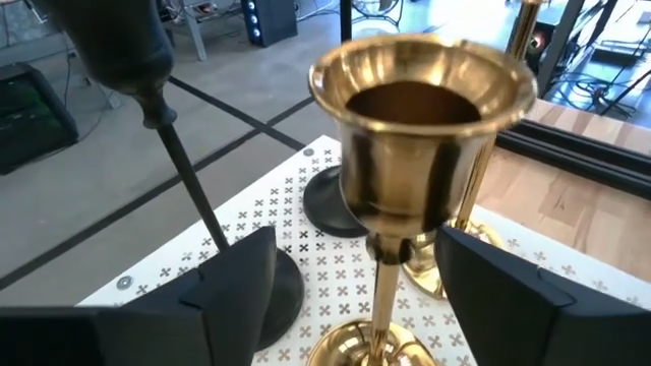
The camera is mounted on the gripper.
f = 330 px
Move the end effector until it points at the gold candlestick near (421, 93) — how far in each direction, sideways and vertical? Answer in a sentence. The planar move that aligns the end effector with the gold candlestick near (421, 93) is 17 millimeters to the right and 48 millimeters up.
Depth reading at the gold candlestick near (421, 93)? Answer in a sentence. The distance between the lens and the gold candlestick near (421, 93) is 93 millimeters.
